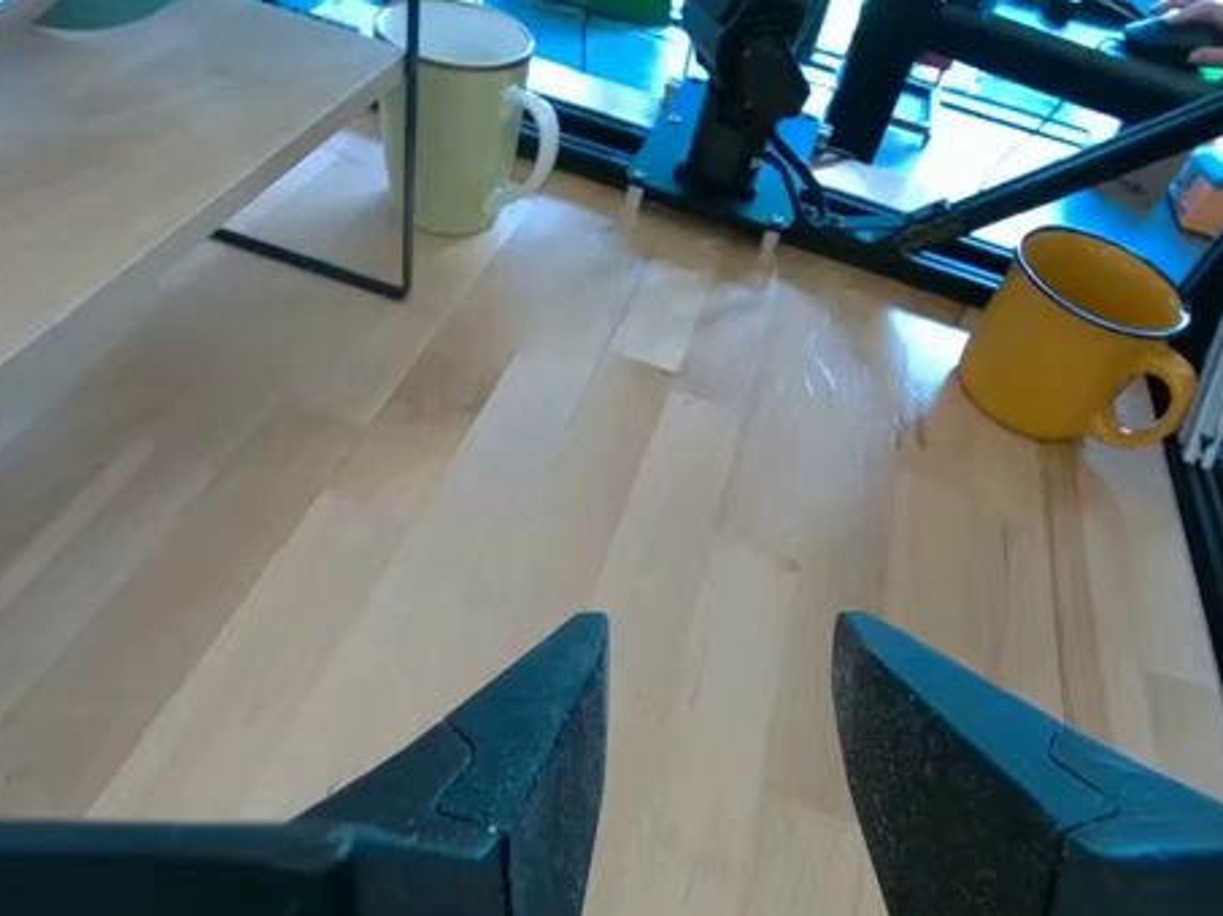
> What is the Euclidean distance between the amber-yellow mug near (1081, 320) and the pale mug near (476, 41)? Roughly is fine. Spell it out.
Forty centimetres.
> Can you estimate how wide the amber-yellow mug near (1081, 320) actually is? Roughly is fine. Spell it out.
Thirteen centimetres.
